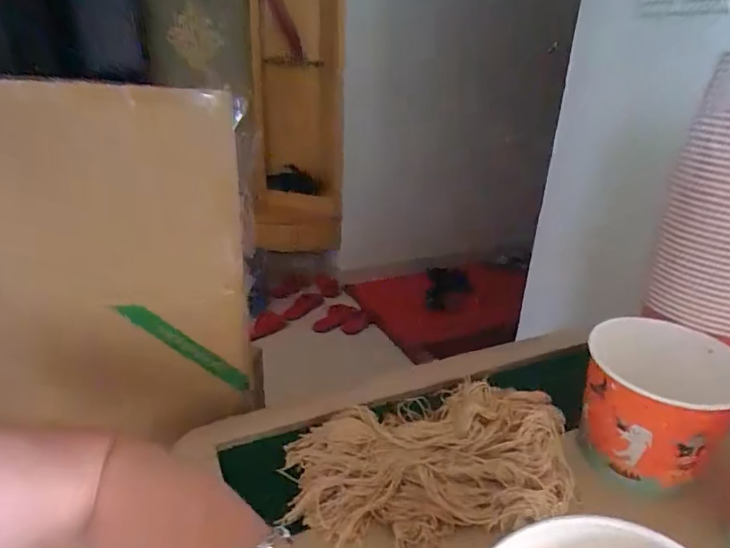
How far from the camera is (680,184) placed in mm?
537

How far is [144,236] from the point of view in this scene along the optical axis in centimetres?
58.2

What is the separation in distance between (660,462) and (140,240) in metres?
0.607

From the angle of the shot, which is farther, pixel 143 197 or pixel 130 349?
pixel 130 349

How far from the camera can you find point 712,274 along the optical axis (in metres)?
0.554

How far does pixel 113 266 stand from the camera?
593 mm

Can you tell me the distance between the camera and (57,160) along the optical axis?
1.686ft

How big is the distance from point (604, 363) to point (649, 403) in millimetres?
58

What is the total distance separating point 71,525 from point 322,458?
244 millimetres

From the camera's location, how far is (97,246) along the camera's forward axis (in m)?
0.578

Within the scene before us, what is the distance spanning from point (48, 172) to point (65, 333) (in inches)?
8.40

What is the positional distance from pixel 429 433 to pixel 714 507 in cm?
28.4

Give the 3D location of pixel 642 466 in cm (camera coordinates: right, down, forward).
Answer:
(28.0, 19.4, 48.2)

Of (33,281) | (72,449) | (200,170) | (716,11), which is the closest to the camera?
(72,449)

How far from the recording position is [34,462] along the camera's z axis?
307 millimetres

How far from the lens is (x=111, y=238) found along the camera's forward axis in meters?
0.577

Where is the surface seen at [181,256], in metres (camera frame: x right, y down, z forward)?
(-0.222, -0.021, 0.610)

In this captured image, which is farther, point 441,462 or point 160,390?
point 160,390

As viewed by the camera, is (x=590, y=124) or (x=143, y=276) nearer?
(x=143, y=276)

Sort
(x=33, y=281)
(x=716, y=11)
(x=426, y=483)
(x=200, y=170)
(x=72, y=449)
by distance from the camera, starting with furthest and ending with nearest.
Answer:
(x=716, y=11), (x=33, y=281), (x=200, y=170), (x=426, y=483), (x=72, y=449)

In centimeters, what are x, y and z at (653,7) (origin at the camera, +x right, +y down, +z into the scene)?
(48.4, -44.6, 80.0)

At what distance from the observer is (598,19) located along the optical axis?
82.8 centimetres

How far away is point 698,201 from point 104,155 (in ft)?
2.097
